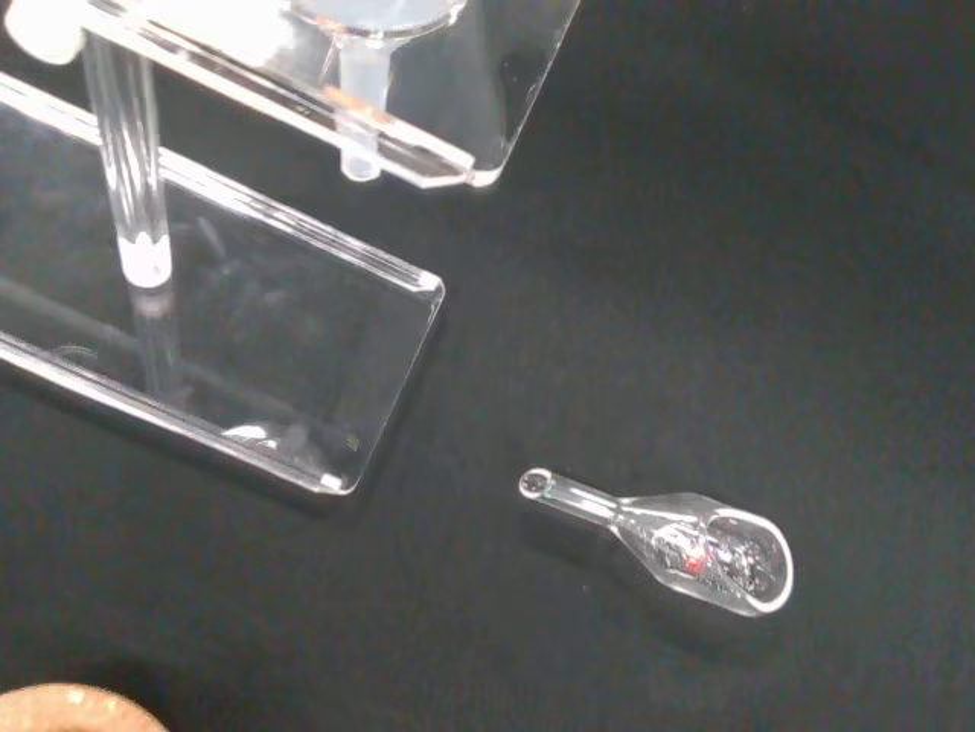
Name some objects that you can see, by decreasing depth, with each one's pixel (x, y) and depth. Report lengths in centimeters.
- clear glass flask: [738, 561]; 35.0 cm
- clear acrylic rack: [140, 281]; 33.1 cm

